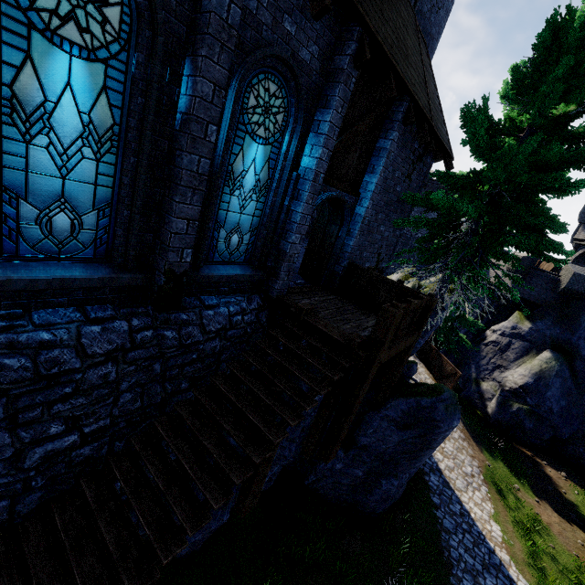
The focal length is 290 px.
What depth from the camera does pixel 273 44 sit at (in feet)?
16.2

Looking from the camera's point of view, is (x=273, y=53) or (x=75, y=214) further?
(x=273, y=53)

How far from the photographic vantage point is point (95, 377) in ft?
14.6

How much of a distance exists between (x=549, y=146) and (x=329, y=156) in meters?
5.81

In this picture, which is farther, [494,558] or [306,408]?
[494,558]

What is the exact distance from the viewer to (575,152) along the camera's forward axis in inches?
304

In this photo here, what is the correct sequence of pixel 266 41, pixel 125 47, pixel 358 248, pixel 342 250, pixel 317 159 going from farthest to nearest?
pixel 358 248 → pixel 342 250 → pixel 317 159 → pixel 266 41 → pixel 125 47

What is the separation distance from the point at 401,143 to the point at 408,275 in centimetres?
776

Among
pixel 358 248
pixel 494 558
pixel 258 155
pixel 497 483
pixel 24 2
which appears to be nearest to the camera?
pixel 24 2

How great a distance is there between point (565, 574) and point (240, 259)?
17.9m

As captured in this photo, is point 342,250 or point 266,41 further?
point 342,250

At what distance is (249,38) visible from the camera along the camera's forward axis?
4.61 metres

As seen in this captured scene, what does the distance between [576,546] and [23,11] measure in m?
23.5

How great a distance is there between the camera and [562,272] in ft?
73.0

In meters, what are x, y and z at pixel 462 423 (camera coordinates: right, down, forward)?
(10.62, 8.21, 18.31)

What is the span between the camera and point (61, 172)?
3705 mm

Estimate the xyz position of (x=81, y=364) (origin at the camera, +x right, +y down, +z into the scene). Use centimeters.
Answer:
(-308, 105, 428)

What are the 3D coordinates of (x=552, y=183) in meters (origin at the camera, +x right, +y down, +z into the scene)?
(6.84, -2.87, 7.69)

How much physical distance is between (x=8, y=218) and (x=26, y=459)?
129 inches

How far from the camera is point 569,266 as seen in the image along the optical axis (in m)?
21.8

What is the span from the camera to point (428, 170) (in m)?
12.2

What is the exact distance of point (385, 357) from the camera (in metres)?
6.45

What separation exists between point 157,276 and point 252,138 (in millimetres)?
3103
